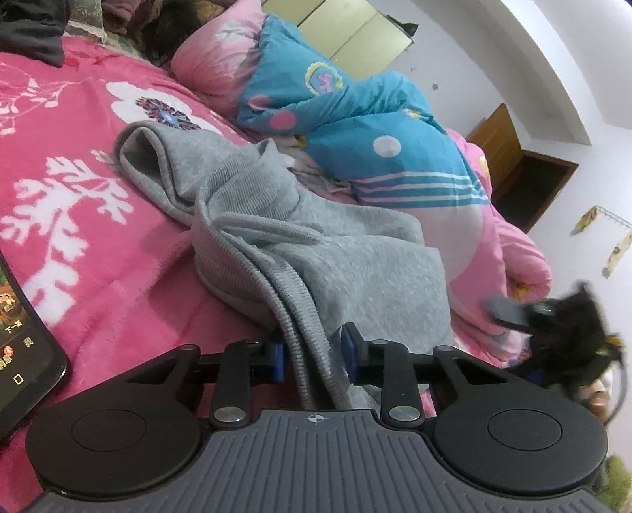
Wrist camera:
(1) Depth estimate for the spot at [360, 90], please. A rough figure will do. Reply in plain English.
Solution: The estimated depth of the spot at [360, 90] from the camera is 63 cm.
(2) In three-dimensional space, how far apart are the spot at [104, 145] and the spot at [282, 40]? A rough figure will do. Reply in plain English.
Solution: In the real scene, the spot at [104, 145] and the spot at [282, 40] are separated by 63 cm, point to point.
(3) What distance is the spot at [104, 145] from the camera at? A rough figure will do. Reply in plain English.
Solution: The spot at [104, 145] lies at roughly 19 cm from the camera.
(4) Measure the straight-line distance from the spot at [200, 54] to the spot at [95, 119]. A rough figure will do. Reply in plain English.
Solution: The distance from the spot at [200, 54] to the spot at [95, 119] is 54 cm.
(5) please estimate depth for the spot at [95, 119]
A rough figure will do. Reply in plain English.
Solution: The z-distance from the camera to the spot at [95, 119] is 20 cm.
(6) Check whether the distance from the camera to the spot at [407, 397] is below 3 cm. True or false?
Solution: False.
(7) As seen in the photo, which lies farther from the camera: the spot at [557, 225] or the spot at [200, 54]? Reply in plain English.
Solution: Ranking the spot at [557, 225] and the spot at [200, 54] by depth, the farther comes out as the spot at [557, 225].
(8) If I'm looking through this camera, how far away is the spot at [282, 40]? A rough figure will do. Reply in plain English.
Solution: Seen from the camera, the spot at [282, 40] lies at a depth of 61 cm.
